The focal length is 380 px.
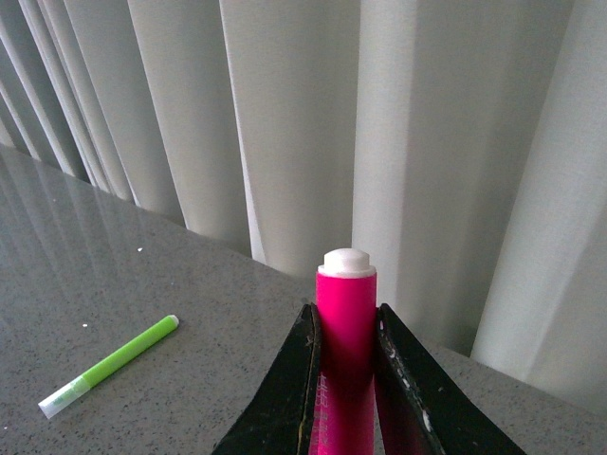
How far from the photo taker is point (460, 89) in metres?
0.280

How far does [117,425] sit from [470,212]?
0.359m

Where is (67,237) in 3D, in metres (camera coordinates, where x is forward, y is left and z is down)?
(0.600, 0.378, 0.008)

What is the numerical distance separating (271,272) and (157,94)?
0.856ft

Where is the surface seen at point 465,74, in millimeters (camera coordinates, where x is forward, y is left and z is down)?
(275, -118, -116)

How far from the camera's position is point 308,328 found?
8.7 cm

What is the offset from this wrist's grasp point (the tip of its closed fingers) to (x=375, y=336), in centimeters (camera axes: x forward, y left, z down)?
(-1.4, -0.9, 0.1)

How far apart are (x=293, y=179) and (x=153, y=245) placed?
0.262 metres

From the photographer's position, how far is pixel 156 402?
12.94 inches

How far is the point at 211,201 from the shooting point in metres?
0.541

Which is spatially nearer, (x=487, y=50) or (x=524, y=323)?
(x=487, y=50)

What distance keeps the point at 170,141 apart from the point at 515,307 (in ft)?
1.426

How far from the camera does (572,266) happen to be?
0.249 meters

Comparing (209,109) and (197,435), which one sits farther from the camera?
(209,109)

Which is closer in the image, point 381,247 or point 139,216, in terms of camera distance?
point 381,247

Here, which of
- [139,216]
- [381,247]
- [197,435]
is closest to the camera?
[197,435]

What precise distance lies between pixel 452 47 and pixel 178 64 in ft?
1.001

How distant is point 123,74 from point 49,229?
30.3cm

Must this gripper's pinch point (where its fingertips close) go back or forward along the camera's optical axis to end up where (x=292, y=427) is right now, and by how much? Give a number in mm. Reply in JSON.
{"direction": "back", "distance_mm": 41}

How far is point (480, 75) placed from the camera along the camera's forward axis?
27.9cm

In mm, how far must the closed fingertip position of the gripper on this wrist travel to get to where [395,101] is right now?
216

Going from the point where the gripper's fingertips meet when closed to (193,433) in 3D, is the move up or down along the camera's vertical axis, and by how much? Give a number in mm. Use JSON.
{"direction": "down", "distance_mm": 139}

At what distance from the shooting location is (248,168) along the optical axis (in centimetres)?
42.7

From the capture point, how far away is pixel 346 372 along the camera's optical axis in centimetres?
8.6

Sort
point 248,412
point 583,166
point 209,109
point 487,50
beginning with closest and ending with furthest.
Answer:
point 248,412
point 583,166
point 487,50
point 209,109

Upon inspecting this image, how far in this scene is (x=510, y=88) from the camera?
0.926 feet

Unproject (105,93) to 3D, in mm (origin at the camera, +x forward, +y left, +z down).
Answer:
(530, 280, -197)
